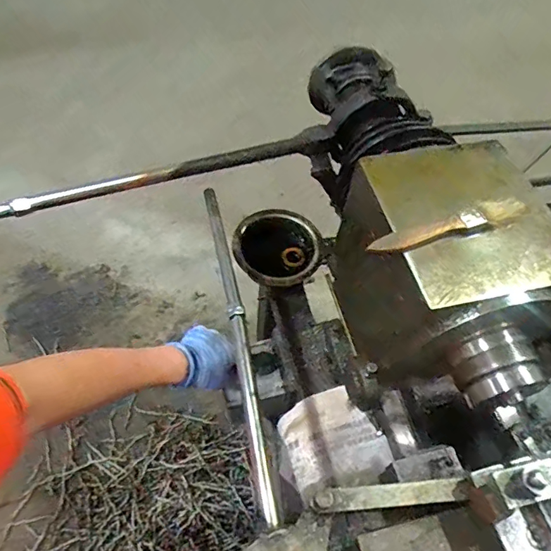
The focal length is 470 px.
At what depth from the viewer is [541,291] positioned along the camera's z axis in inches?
15.20

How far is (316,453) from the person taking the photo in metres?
0.594

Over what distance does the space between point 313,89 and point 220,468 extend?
37.16 inches

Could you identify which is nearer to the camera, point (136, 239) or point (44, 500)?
point (44, 500)

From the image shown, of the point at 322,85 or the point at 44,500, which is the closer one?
the point at 322,85

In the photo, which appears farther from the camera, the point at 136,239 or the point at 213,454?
the point at 136,239

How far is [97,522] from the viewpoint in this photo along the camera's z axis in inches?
44.87

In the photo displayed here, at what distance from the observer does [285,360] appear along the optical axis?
70.4cm

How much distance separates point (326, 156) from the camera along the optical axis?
1.962 ft

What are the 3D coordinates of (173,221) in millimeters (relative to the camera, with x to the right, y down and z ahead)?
(-359, -191, 1642)

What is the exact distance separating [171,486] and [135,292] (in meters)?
0.612

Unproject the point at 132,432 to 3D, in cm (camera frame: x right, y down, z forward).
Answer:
(-39.2, 43.0, 127.7)

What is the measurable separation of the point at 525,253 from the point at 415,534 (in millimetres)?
258

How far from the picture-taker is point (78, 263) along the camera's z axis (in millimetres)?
1741

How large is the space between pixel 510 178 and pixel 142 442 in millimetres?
1140

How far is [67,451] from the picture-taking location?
48.64 inches

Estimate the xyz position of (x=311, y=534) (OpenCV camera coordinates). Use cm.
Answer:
(3.0, 21.7, 39.0)

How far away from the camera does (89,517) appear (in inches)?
45.21

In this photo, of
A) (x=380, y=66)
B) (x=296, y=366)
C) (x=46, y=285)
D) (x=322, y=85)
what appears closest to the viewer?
(x=380, y=66)

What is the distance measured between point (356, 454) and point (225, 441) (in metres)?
0.756

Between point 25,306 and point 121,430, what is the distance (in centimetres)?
51.8

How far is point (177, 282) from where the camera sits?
1579 mm

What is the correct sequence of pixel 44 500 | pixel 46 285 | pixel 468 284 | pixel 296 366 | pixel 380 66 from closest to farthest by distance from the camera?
pixel 468 284 → pixel 380 66 → pixel 296 366 → pixel 44 500 → pixel 46 285
